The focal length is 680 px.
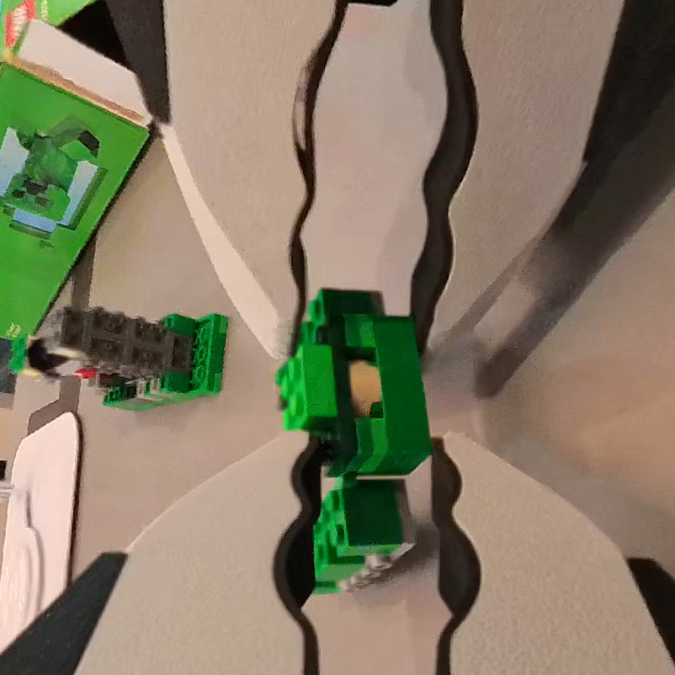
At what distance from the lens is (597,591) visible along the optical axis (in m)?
0.082

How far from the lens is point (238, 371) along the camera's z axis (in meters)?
0.268

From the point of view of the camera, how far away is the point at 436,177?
0.461 ft

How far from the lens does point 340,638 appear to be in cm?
18.0

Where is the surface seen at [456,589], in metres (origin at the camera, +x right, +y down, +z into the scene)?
(0.018, 0.037, 0.094)

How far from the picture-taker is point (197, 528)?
0.097 meters

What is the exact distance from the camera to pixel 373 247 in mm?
215

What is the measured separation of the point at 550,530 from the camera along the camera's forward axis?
9.5 cm

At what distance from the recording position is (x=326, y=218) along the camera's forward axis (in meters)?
0.242

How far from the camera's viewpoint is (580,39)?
12.1 cm
